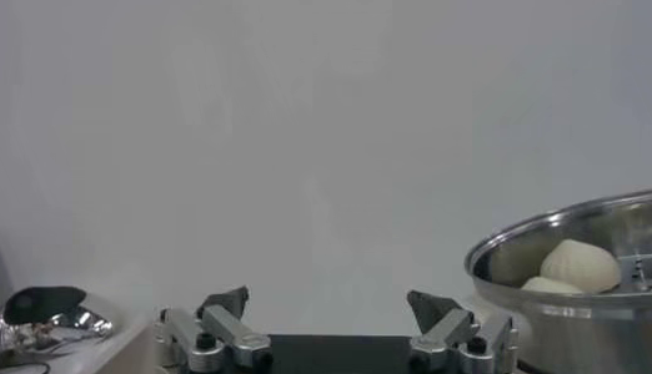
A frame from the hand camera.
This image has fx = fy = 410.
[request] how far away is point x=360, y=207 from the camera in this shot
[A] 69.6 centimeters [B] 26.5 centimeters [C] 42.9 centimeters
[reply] A
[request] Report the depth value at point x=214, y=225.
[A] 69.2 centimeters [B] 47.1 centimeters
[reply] A
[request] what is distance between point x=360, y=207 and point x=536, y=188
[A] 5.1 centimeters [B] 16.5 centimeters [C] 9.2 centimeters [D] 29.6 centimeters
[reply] D
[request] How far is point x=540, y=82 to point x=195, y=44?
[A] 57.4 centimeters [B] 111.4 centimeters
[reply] A
